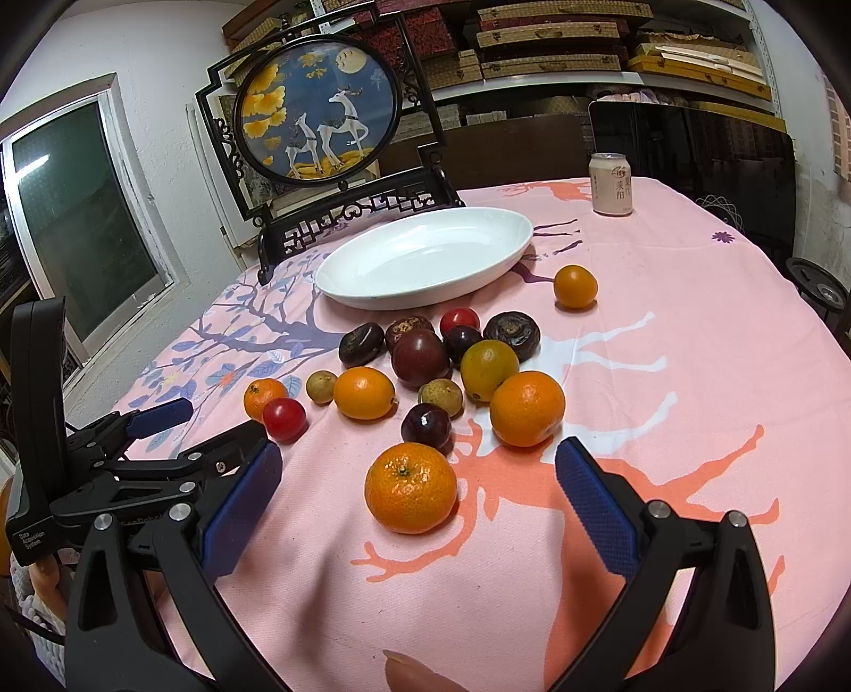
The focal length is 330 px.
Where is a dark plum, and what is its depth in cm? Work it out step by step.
Pixel: (426, 425)
Endpoints: (405, 417), (452, 434)
Apparent size = sqrt((452 - 405)^2 + (434 - 417)^2) = 50 px
Actual size ≈ 2.7 cm
Distance from the camera = focal length * actual size / apparent size = 330 * 2.7 / 50 = 17.8 cm
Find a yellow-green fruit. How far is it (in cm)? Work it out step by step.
Pixel: (488, 369)
Endpoints: (465, 390), (507, 345)
Apparent size = sqrt((507 - 465)^2 + (390 - 345)^2) = 62 px
Actual size ≈ 3.7 cm
Distance from the camera = focal length * actual size / apparent size = 330 * 3.7 / 62 = 19.7 cm
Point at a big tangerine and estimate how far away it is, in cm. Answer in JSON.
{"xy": [411, 487], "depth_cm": 13.5}
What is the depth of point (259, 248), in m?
0.543
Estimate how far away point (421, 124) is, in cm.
110.7
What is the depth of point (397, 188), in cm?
55.9
